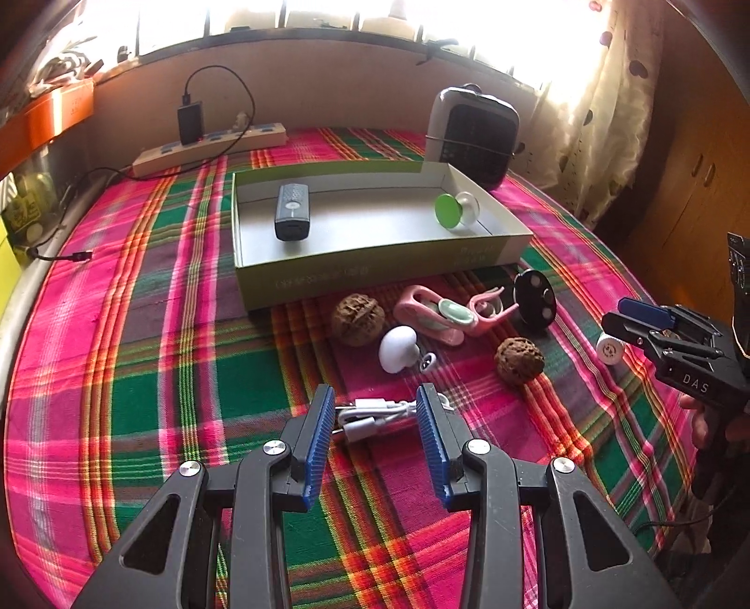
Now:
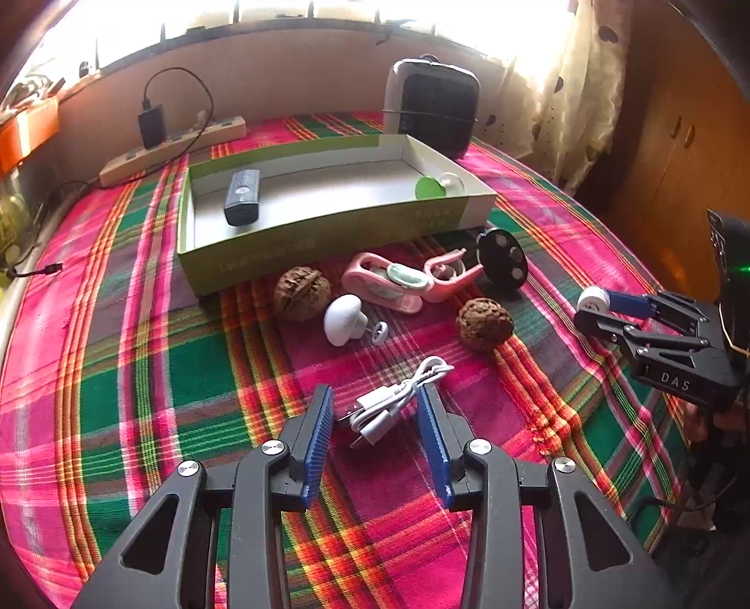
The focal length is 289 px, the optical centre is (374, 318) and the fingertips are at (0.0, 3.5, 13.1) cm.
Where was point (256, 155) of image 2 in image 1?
[302, 169]
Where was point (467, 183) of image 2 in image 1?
[505, 221]
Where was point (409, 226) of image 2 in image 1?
[453, 261]
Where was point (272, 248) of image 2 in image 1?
[327, 271]
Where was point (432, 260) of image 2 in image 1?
[476, 297]
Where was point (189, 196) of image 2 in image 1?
[235, 203]
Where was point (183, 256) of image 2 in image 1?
[240, 270]
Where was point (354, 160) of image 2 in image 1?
[397, 185]
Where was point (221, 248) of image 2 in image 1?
[279, 267]
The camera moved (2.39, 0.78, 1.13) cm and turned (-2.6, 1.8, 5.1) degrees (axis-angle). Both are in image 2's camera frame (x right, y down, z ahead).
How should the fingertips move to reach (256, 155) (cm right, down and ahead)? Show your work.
Same point in image 1: (302, 169)
Lens distortion: too large to triangulate
Depth by eye ≈ 22.6 cm
Right of the camera ≈ -11.2 cm
Down from the camera ≈ -15.5 cm
Offset = (right, down, depth) - fingertips = (-11.2, -15.5, 22.6) - (0.0, 3.5, 13.1) = (-11.2, -19.0, 9.5) cm
Between the fingers? no
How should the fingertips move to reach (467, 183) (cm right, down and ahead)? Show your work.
Same point in image 1: (505, 221)
Lens distortion: too large to triangulate
Depth by eye ≈ 23.8 cm
Right of the camera ≈ 8.5 cm
Down from the camera ≈ -12.5 cm
Offset = (right, down, depth) - fingertips = (8.5, -12.5, 23.8) - (0.0, 3.5, 13.1) = (8.5, -16.0, 10.7) cm
Between the fingers? no
